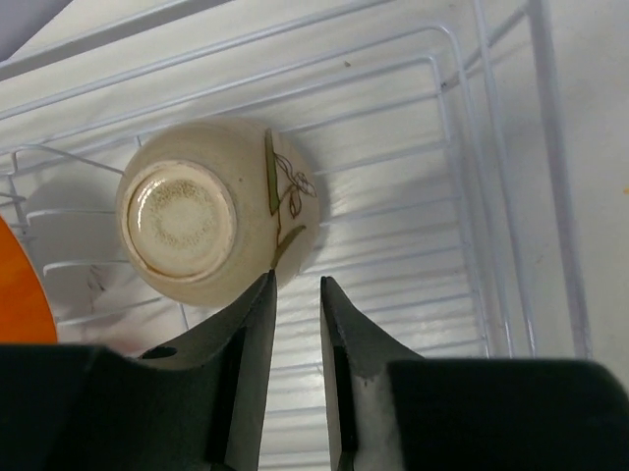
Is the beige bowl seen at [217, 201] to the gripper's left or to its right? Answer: left
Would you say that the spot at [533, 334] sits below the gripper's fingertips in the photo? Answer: yes
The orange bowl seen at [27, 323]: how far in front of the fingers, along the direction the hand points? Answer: 1.6 cm
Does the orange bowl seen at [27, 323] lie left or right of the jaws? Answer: left
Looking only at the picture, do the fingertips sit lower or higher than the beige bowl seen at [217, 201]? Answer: lower
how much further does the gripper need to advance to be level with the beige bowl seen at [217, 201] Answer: 3.6 cm
